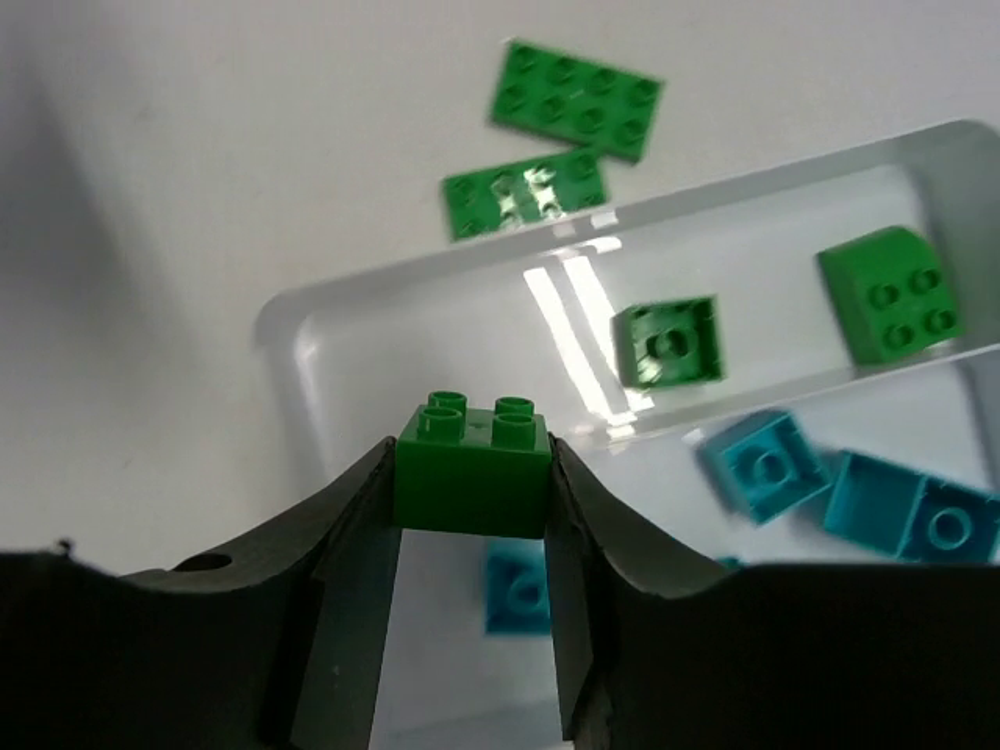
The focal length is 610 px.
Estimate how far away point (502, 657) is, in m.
0.247
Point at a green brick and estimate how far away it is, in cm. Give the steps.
Position in the image: (886, 282)
Opposite edges: (870, 235), (912, 353)
Apparent size = sqrt((912 - 870)^2 + (353 - 235)^2) = 125 px
Real size ≈ 4.8 cm
Distance = focal length * real size / apparent size = 610 * 4.8 / 125 = 23.4 cm
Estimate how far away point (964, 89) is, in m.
0.246
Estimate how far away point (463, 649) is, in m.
0.247
